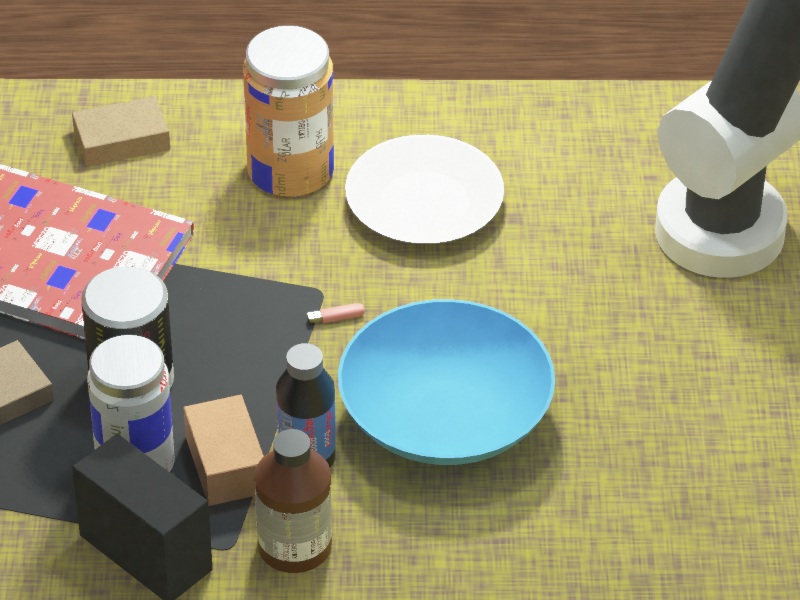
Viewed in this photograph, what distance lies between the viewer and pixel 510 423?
2.483 metres

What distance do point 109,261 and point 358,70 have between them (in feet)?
4.594

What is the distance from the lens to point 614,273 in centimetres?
262.7

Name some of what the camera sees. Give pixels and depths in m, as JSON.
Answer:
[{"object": "bottle", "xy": [293, 505], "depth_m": 2.316}]

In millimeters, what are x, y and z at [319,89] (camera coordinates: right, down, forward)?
(-73, -191, 2609)

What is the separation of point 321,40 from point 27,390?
42.6cm

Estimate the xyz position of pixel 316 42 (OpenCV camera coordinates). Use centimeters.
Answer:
(-7.6, -23.5, 262.3)

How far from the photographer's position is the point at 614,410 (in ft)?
8.228

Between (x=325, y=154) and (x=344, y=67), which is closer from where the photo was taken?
(x=325, y=154)

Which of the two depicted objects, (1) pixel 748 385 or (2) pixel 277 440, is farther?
(1) pixel 748 385

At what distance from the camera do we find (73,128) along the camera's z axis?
2755 millimetres

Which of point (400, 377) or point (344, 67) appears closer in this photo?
point (400, 377)

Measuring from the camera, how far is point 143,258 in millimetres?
2610

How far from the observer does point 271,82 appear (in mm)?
2595

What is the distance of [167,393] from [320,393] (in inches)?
5.00

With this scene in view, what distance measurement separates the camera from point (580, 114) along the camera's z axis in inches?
109.44

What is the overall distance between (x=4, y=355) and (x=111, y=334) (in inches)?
5.27

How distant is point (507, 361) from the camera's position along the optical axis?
99.27 inches
